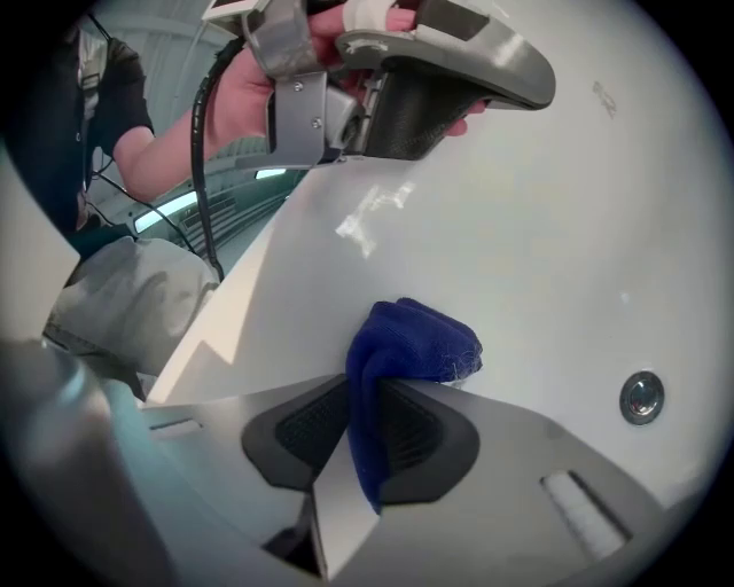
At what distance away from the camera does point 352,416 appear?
10.3 centimetres

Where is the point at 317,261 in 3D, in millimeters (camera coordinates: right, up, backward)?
(-44, 26, -152)

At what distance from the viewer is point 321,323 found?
13.6 cm

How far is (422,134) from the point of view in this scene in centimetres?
8.1

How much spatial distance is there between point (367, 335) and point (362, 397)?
4.1 cm

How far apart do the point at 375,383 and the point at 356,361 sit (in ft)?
0.061

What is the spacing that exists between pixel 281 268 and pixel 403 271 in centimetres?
11.0

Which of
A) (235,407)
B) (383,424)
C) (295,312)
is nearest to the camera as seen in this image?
(235,407)

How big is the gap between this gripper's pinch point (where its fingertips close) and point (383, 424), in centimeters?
4.1

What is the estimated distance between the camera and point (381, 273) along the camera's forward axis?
0.518 feet

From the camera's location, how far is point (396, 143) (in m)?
0.090

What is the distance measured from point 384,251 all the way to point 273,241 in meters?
0.106

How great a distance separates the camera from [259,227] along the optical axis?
10.867ft

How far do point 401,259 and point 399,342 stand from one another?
0.087 metres

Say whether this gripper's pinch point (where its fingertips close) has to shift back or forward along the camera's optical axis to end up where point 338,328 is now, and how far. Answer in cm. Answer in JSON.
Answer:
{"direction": "forward", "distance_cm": 3.1}

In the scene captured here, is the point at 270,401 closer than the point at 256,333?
Yes

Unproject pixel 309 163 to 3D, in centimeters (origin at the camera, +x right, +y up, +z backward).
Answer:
(-3.0, 6.7, -7.7)

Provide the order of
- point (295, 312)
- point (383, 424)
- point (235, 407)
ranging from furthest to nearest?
1. point (295, 312)
2. point (383, 424)
3. point (235, 407)

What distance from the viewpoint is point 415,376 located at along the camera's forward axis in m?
0.099

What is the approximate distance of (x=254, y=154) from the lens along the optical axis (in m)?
0.068

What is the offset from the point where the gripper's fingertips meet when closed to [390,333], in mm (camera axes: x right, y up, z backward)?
(23, 26, -1)

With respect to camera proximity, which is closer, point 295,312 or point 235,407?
point 235,407

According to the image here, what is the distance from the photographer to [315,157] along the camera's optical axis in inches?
2.95

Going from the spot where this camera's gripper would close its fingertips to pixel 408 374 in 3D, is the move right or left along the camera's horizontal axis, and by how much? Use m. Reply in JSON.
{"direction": "right", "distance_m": 0.034}

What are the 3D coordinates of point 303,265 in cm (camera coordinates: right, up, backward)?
(-5.5, 2.2, -14.8)

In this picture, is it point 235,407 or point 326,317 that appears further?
point 326,317
